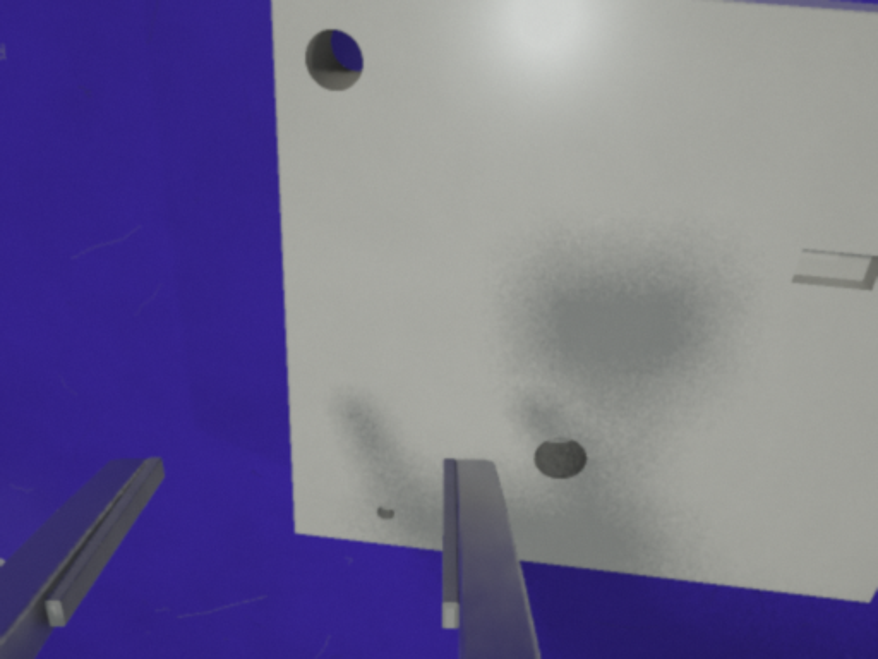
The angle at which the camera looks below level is 60 degrees.
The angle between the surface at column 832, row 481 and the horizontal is 0 degrees.
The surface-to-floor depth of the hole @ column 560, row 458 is 0.02 meters.
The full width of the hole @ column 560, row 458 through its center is 0.02 meters.
